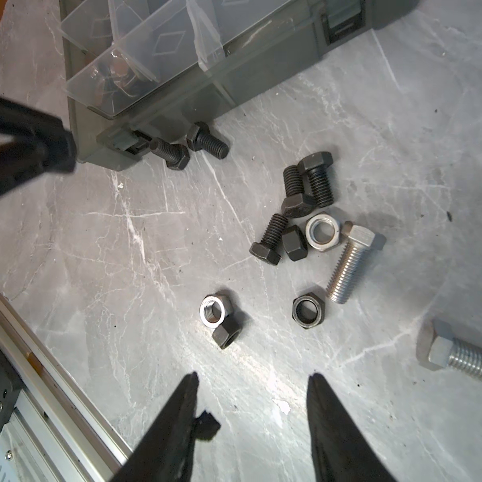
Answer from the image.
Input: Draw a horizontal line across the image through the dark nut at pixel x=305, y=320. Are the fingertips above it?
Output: No.
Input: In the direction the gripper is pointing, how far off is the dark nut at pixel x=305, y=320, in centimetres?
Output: Looks like 8.2 cm.
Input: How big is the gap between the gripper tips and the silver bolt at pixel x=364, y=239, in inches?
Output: About 4.3 in.
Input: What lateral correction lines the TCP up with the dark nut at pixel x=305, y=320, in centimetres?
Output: Just about 3.9 cm right.
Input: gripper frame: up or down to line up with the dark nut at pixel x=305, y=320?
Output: Move down.
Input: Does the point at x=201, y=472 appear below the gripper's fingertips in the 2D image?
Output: Yes.
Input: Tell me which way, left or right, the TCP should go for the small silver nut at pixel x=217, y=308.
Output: Hmm, left.
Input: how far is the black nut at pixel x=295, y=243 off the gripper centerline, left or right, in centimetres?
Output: Best guess: 3.1 cm right.
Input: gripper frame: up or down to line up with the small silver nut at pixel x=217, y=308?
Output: You'd move down.
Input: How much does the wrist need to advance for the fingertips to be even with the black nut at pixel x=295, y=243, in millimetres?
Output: Something like 99 mm.
